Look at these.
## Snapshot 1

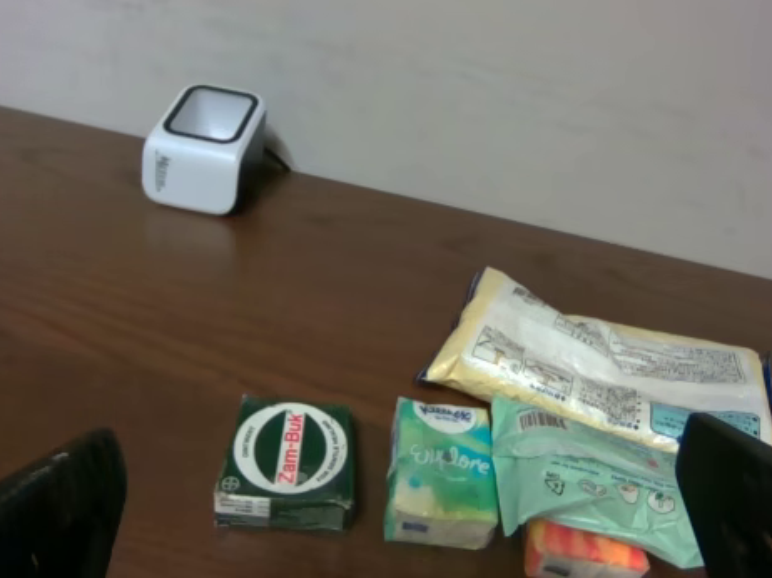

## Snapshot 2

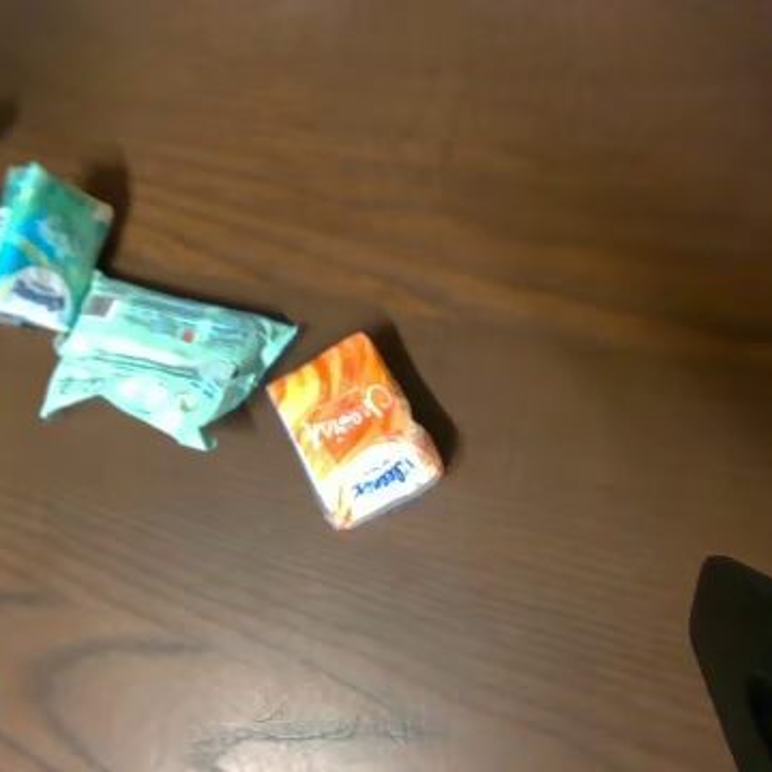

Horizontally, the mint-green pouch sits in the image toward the left.
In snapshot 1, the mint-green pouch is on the right.
